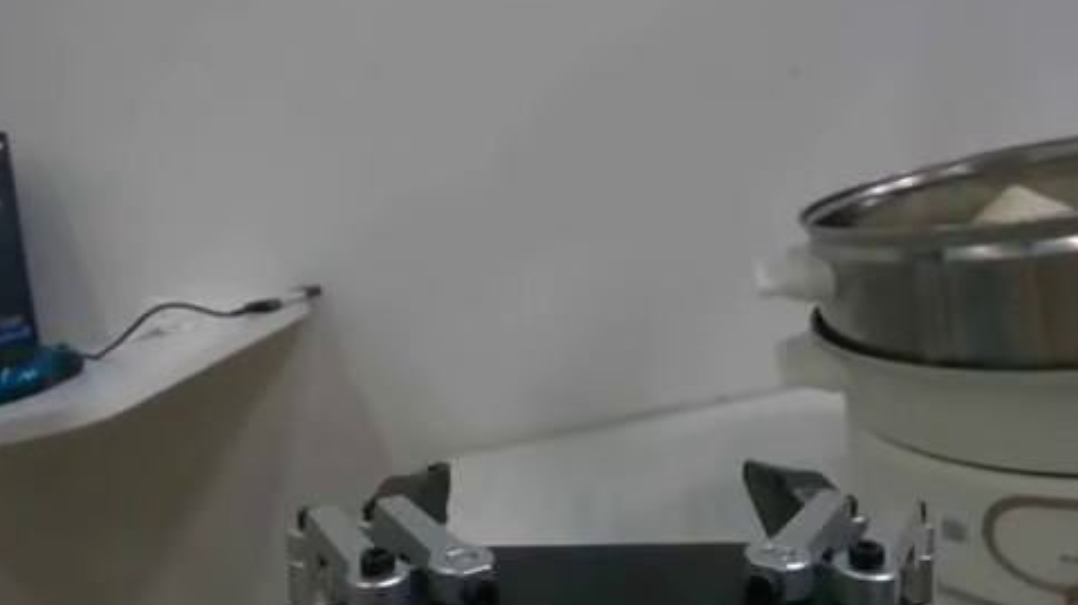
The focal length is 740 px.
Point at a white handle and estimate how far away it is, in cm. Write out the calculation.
Position in the image: (794, 276)
Endpoints: (756, 273), (832, 273)
Span in pixels = 832 - 756 = 76 px
Actual span ≈ 4.6 cm
Distance = focal length * actual span / span in pixels = 740 * 4.6 / 76 = 44.8 cm
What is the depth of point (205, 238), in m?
0.82
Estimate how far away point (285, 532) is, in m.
0.89
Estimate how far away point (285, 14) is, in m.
0.76
